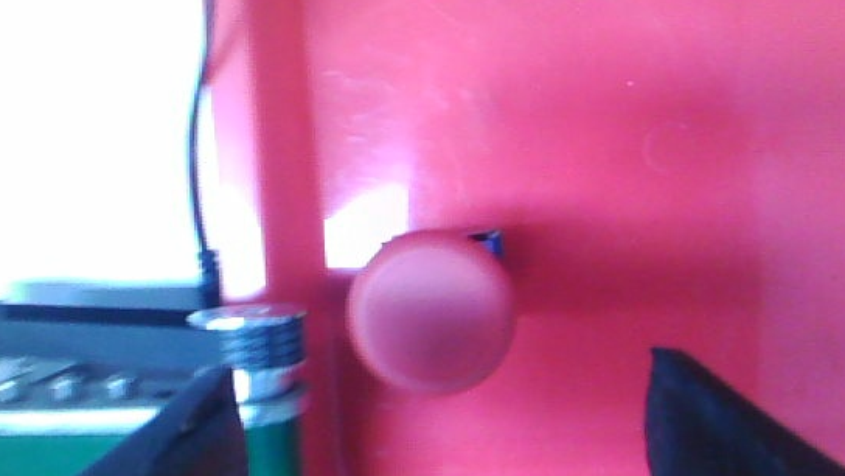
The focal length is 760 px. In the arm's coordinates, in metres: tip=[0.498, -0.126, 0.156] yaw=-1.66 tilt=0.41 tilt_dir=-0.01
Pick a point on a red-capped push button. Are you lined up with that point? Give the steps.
Red-capped push button: at (431, 308)
Where the gripper would land: (464, 365)
Offset right in the image: about -0.007 m
Offset up in the image: about 0.013 m
Image right, in the arm's axes = (cos(yaw), sin(yaw)) = (cos(-1.66), sin(-1.66)) = (-0.089, -0.996)
Image up, in the arm's axes = (-sin(yaw), cos(yaw)) = (0.996, -0.089)
Move = offset right * image right + offset up * image up = -0.007 * (-0.089, -0.996) + 0.013 * (0.996, -0.089) = (0.014, 0.006) m
Target = tip + move = (0.498, -0.126) + (0.014, 0.006) = (0.512, -0.120) m
Distance to move = sqrt(0.014^2 + 0.006^2) = 0.015 m
Lined up (within 0.02 m)? 0.015 < 0.02, so yes
